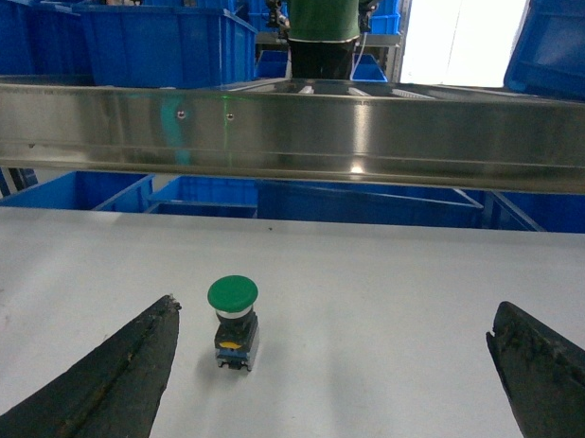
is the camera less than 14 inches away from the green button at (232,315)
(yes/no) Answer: yes
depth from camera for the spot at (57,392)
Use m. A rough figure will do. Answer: 0.07 metres
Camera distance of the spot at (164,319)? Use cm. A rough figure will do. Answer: 9 centimetres
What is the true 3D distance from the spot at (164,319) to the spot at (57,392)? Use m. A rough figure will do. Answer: 0.03 metres
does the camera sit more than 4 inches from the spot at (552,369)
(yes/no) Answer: no
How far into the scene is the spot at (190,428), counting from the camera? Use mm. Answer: 269 millimetres
